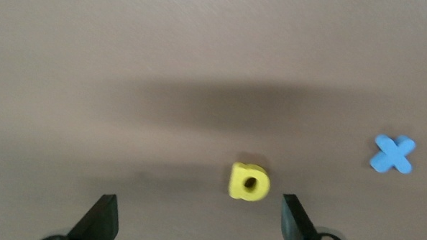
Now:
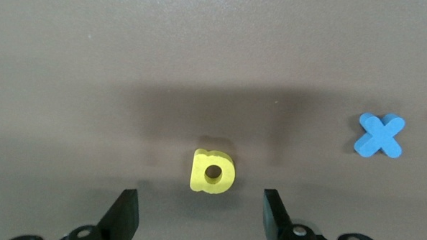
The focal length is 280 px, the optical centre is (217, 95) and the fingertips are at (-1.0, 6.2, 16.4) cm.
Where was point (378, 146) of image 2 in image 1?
[391, 163]
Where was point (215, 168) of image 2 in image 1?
[251, 179]
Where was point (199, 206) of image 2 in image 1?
[236, 211]
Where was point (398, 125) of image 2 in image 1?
[409, 146]
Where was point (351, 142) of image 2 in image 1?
[368, 159]
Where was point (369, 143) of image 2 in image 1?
[383, 160]
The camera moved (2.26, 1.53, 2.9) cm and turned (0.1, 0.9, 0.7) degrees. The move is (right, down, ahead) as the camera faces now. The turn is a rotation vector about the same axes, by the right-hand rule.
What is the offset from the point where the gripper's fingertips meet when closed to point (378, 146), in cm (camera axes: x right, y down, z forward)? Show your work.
Same point in image 1: (391, 163)
Lens distortion: small
Corrected for the turn = (391, 163) rotated by (-0.1, -0.9, -0.7) degrees = (386, 161)
Parallax in y = 161 − 146 = 15 px
Pixels from centre = 161 − 95 = 66 px
Depth = (focal length × move down − pixels from centre × move ahead) / parallax = (280 × 1.53 − 66 × 2.9) / 15 = (428.4 − 191.4) / 15 = 237 / 15 = 15.8 cm
Right of the camera ≈ 9.2 cm
Down from the camera ≈ 3.0 cm
Offset = (right, down, depth) − fingertips = (9.2, 3.0, 15.8) − (-1.0, 6.2, 16.4) = (10.2, -3.2, -0.6) cm
Between the fingers? no
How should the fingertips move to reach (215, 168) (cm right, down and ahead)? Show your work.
Same point in image 1: (251, 179)
Lens distortion: small
Corrected for the turn = (251, 179) rotated by (-0.1, -0.9, -0.7) degrees = (248, 179)
Parallax in x = 248 − 215 = 33 px
Pixels from centre = 248 − 217 = 31 px
Depth = (focal length × move right − pixels from centre × move ahead) / parallax = (280 × 2.26 − 31 × 2.9) / 33 = (632.8 − 89.9) / 33 = 542.9 / 33 = 16.5 cm
Right of the camera = (x − centre x) × depth / focal length = (215 − 217) × 16.5 / 280 = -0.1 cm
Down from the camera = (y − centre y) × depth / focal length = (168 − 95) × 16.5 / 280 = 4.3 cm
Offset = (right, down, depth) − fingertips = (-0.1, 4.3, 16.5) − (-1.0, 6.2, 16.4) = (0.9, -1.9, 0.1) cm
Between the fingers? no
